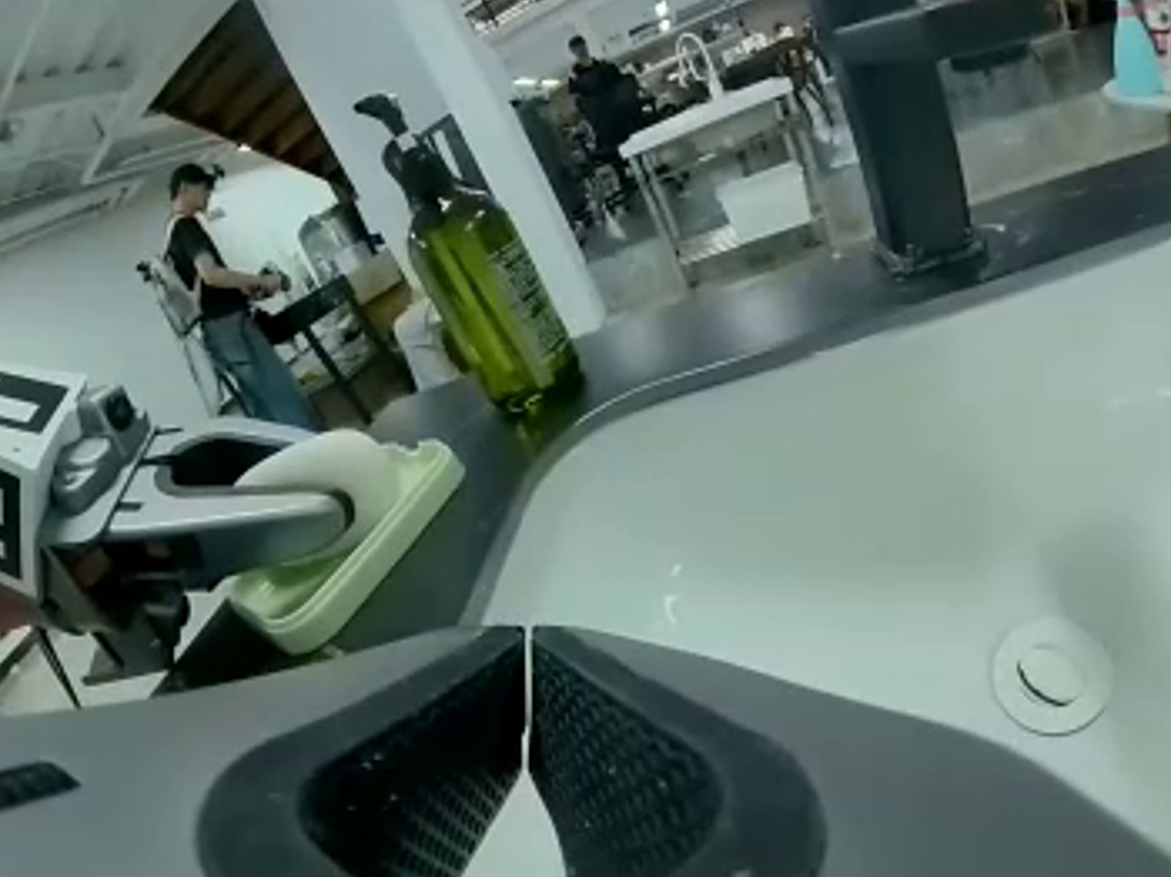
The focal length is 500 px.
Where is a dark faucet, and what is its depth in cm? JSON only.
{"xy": [881, 45], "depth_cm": 13.7}
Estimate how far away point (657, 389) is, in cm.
25.3
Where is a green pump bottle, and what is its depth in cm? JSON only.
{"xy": [473, 266], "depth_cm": 25.8}
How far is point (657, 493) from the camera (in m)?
0.193
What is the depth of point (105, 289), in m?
3.672
